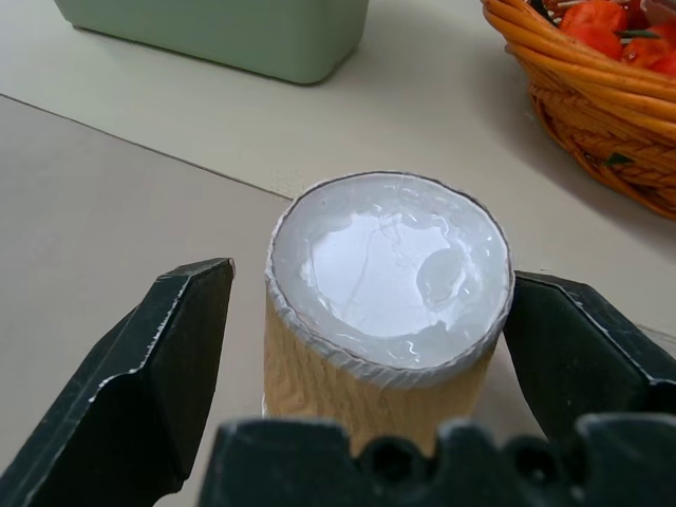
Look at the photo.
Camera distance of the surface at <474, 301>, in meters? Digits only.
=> 0.082
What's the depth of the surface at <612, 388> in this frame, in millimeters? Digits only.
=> 61
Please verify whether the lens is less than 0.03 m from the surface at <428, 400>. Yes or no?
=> no
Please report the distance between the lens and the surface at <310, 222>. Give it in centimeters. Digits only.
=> 9.6
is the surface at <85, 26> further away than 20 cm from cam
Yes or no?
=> yes
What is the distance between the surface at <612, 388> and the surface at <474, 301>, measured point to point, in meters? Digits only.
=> 0.027
